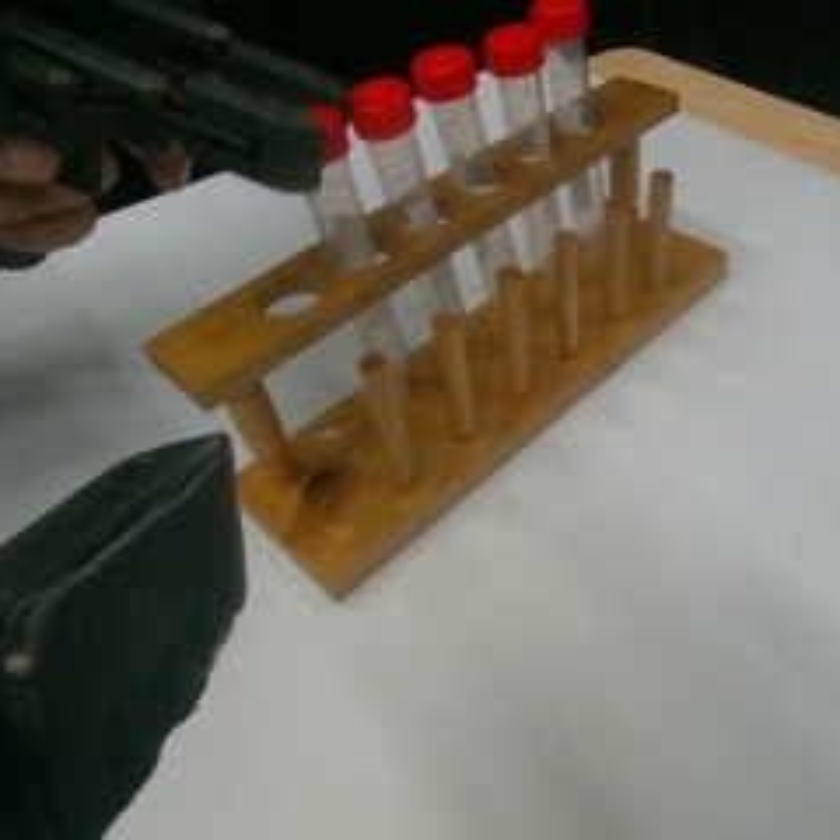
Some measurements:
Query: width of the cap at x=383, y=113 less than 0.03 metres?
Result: yes
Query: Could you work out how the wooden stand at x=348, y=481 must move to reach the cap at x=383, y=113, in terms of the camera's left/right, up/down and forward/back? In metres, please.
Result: right by 0.022, up by 0.117 and back by 0.048
